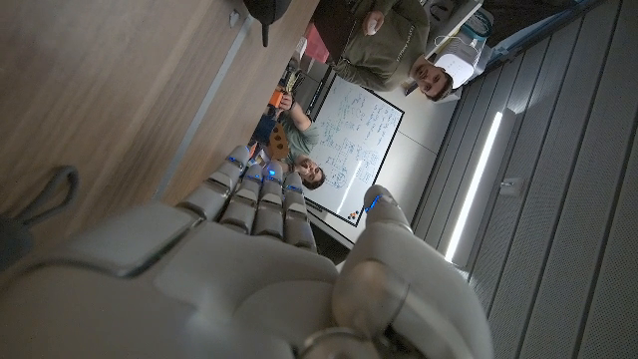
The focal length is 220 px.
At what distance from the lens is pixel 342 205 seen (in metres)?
2.13

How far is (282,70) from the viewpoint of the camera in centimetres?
52.3

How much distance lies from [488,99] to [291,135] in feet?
6.65

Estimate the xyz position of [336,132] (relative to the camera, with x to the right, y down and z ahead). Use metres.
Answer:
(0.211, -0.474, 2.140)

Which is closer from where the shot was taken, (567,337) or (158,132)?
(158,132)

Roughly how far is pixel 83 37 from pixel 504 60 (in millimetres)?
3135

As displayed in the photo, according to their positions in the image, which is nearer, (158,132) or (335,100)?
(158,132)

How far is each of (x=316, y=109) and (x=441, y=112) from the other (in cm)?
157.1

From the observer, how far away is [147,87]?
0.16 m

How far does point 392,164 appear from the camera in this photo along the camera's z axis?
8.181ft

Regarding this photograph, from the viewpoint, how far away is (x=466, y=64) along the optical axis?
66.26 inches

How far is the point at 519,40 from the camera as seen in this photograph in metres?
2.04

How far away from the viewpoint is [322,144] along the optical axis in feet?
6.95

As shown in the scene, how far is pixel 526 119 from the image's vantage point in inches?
67.66

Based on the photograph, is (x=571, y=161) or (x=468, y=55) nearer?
(x=571, y=161)

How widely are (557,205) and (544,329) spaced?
2.114ft

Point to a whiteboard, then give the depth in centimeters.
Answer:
(356, 150), 216.5 centimeters

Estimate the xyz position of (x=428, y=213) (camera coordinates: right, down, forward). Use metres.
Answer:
(1.188, 0.280, 2.311)
